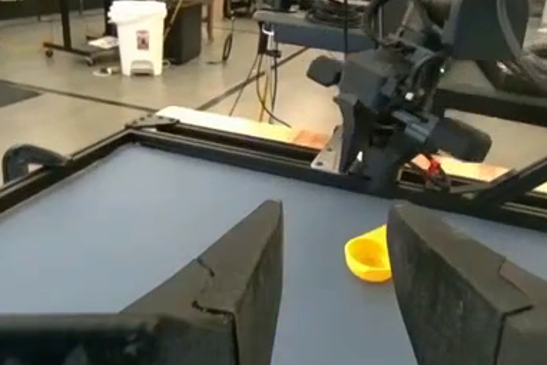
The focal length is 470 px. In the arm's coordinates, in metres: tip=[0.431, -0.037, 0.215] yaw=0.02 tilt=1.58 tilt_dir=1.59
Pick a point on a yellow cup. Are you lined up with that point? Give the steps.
Yellow cup: at (367, 256)
Going straight down, the gripper lands: below the image
Gap right in the image ~ 0.084 m
Gap up in the image ~ 0.296 m
Image right, in the arm's axes = (cos(yaw), sin(yaw)) = (cos(0.02), sin(0.02)) = (1.000, 0.020)
Image up, in the arm's axes = (-sin(yaw), cos(yaw)) = (-0.020, 1.000)
Move = gap right * image right + gap up * image up = 0.084 * (1.000, 0.020) + 0.296 * (-0.020, 1.000) = (0.078, 0.298) m
New position = tip + move = (0.431, -0.037) + (0.078, 0.298) = (0.509, 0.261) m
Distance to move = sqrt(0.078**2 + 0.298**2) = 0.308 m
Lined up (within 0.02 m)? 0.308 >= 0.02, so no
